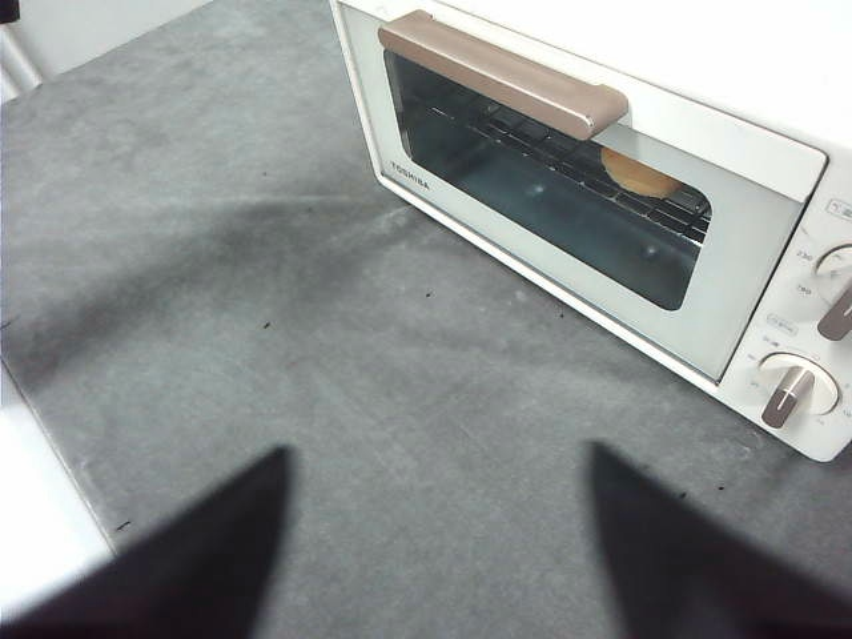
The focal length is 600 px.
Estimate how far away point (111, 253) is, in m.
0.509
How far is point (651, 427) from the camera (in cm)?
36.5
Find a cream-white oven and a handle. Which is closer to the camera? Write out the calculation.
Cream-white oven: pixel (716, 246), depth ≈ 27.6 cm
Handle: pixel (561, 100), depth ≈ 25.0 cm
Compare the depths: 25.0 < 27.6
Answer: handle
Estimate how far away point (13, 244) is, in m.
0.531
